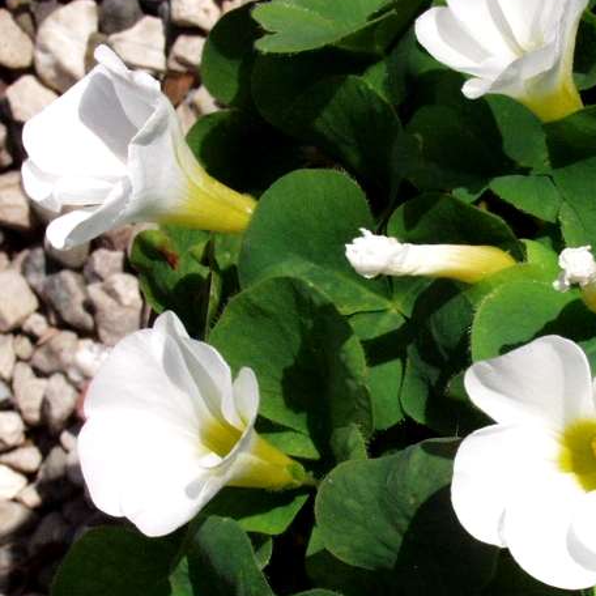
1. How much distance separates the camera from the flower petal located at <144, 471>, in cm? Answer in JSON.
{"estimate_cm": 28.1}
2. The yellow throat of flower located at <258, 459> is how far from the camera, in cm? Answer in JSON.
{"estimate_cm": 28.2}
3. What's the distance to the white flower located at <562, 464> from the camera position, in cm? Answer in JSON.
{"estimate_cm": 26.7}
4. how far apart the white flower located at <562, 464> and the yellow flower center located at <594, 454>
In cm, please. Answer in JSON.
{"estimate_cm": 0.5}
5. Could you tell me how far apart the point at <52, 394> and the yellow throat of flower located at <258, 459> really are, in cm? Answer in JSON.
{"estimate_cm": 15.1}
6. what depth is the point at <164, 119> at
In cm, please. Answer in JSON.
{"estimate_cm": 27.7}
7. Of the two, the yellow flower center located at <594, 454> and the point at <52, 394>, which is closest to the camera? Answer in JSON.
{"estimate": "yellow flower center located at <594, 454>"}
